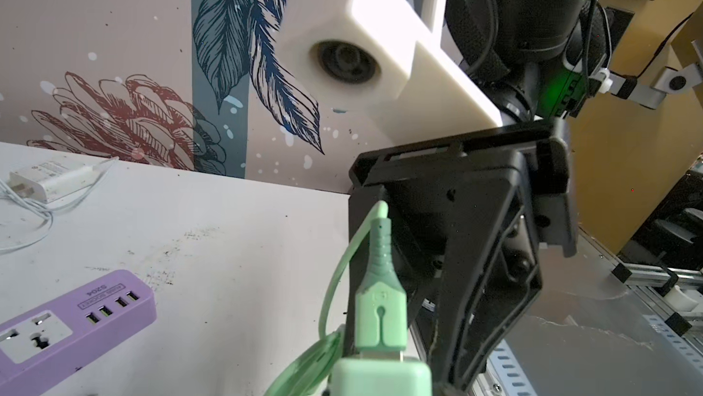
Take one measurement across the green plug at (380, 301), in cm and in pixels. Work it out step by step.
Physical span ≈ 3.9 cm
Opposite edges: (379, 218), (381, 350)
Apparent span = √((381 - 379)² + (350 - 218)²) = 132 px
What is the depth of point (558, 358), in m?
0.43
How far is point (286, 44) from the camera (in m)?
0.09
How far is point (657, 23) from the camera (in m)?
0.63
